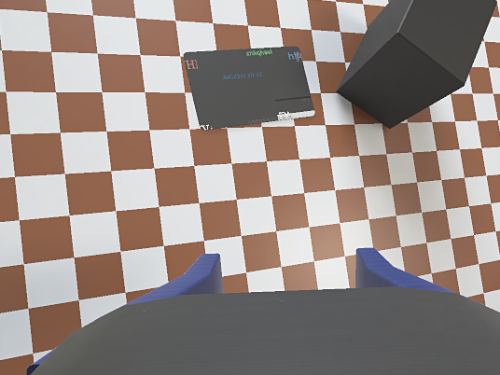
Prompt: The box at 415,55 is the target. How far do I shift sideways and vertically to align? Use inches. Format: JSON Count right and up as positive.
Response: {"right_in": 3.0, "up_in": 3.4}

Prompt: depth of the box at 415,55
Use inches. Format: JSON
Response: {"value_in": 8.5}

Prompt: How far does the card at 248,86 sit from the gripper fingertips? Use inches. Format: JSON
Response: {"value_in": 7.1}

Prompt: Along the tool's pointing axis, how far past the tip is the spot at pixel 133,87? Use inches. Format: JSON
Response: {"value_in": 5.4}

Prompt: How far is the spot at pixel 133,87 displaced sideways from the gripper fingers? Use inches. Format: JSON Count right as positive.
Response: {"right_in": -3.8}

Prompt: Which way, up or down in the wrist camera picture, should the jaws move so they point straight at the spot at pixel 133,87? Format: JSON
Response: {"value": "up"}

